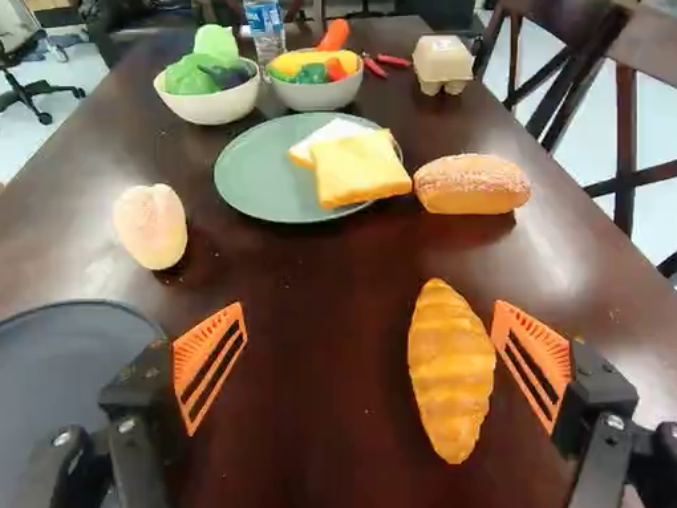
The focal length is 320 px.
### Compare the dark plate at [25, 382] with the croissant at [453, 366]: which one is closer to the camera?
The croissant.

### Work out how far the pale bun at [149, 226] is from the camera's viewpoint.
It's 331mm away.

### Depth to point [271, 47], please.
Roughly 564mm from the viewpoint.

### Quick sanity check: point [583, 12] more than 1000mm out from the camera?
Nope.

